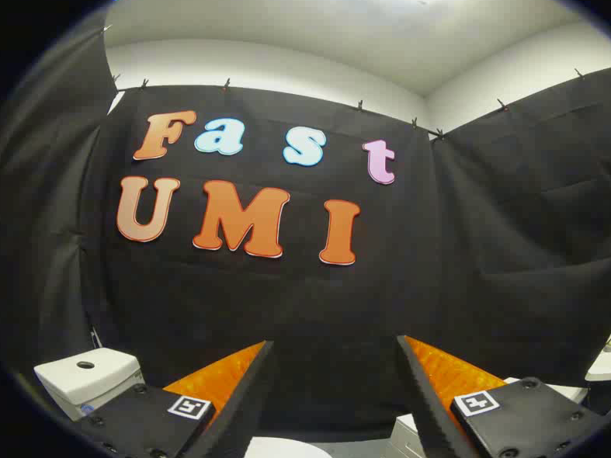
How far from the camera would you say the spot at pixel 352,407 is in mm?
1023
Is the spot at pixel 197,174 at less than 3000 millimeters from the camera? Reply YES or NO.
YES.
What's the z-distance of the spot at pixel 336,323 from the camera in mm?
1130
